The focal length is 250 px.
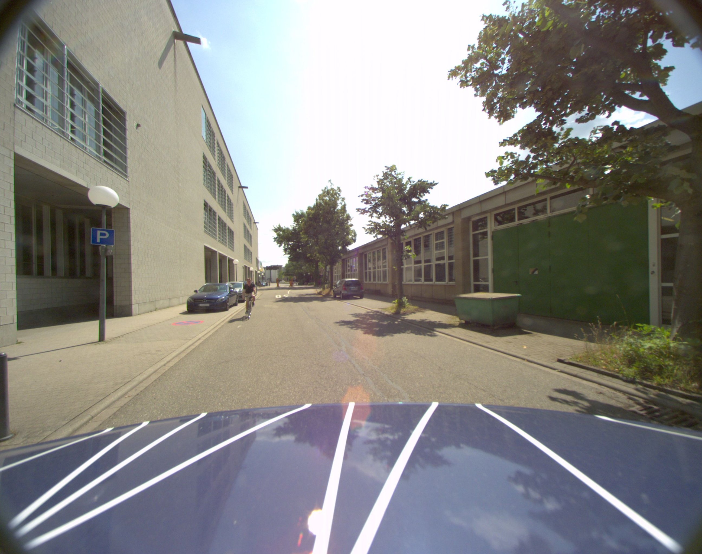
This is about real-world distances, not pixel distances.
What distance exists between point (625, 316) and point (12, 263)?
51.2 feet

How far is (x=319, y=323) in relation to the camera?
929 centimetres

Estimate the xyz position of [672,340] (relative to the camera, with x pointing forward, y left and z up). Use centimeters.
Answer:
(351, -456, -87)

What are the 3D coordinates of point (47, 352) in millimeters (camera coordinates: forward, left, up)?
(5806, 7184, -1705)

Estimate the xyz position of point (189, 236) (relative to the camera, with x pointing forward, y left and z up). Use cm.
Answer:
(1795, 1189, 318)

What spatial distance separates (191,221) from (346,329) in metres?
18.3

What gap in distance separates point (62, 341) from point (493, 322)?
11963 mm

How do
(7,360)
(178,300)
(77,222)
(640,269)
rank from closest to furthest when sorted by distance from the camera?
1. (7,360)
2. (640,269)
3. (77,222)
4. (178,300)

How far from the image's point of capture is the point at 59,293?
1036 cm

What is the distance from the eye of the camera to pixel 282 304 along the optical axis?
54.1 feet

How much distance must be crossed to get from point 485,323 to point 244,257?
1870 inches

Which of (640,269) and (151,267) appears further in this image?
(151,267)

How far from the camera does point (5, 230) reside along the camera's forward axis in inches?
231

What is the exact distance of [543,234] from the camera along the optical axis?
27.9 feet

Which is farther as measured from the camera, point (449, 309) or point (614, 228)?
point (449, 309)

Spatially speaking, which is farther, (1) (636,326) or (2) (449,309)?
(2) (449,309)

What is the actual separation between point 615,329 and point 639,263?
5.96ft

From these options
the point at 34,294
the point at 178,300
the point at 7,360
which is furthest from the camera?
the point at 178,300

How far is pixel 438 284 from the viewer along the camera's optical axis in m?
14.2

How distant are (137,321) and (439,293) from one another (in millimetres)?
14274

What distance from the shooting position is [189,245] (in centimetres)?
1800

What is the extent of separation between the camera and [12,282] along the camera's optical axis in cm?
599

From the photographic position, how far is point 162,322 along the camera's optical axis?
10.1m
